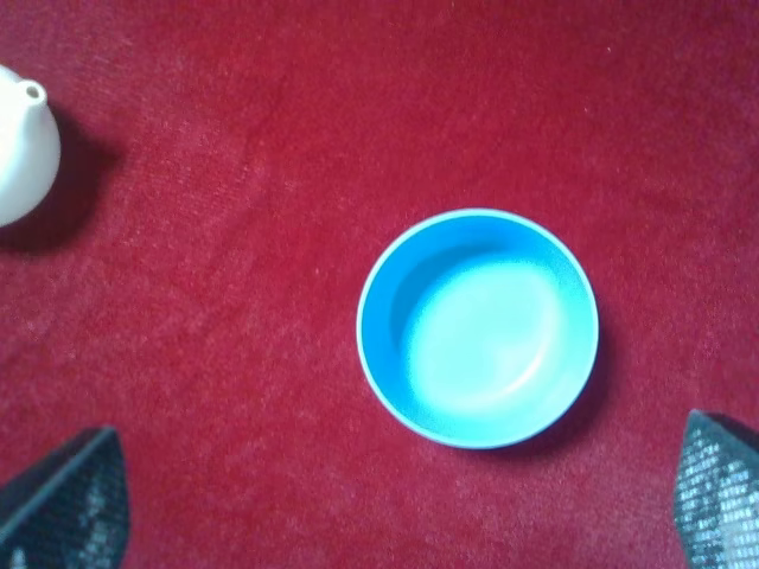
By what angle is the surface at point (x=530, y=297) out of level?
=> 7°.
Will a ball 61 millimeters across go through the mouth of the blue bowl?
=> Yes.
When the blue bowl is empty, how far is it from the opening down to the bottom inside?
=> 53 millimeters.
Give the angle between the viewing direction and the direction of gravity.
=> 1°.
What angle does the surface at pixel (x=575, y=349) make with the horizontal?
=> 84°.
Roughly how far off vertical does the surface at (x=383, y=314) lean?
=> 20°.
